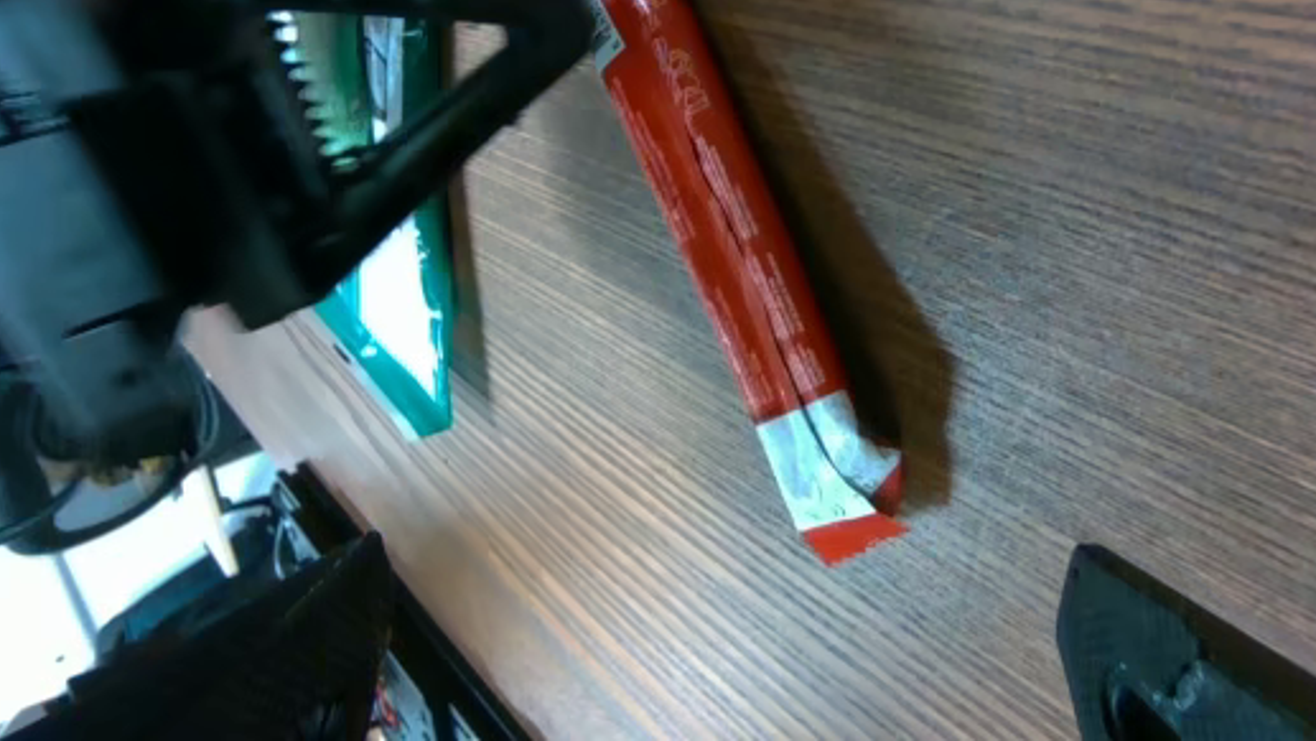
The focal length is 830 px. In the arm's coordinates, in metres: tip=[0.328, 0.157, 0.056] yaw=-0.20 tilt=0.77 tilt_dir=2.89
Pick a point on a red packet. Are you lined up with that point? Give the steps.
Red packet: at (838, 472)
Going straight down, the gripper lands at: (1009, 374)
Error right in the image ≈ -0.022 m
Error up in the image ≈ -0.023 m
Image right, in the arm's axes = (cos(yaw), sin(yaw)) = (cos(-0.20), sin(-0.20)) = (0.980, -0.199)
Image up, in the arm's axes = (-sin(yaw), cos(yaw)) = (0.199, 0.980)
Move = error right × image right + error up × image up = -0.022 × (0.980, -0.199) + (-0.023) × (0.199, 0.980) = (-0.026, -0.018) m
Target = tip + move = (0.328, 0.157) + (-0.026, -0.018) = (0.302, 0.139) m
Length of the move = √((-0.026)² + (-0.018)²) = 0.032 m
Lined up (within 0.02 m)? 0.032 ≥ 0.02, so no
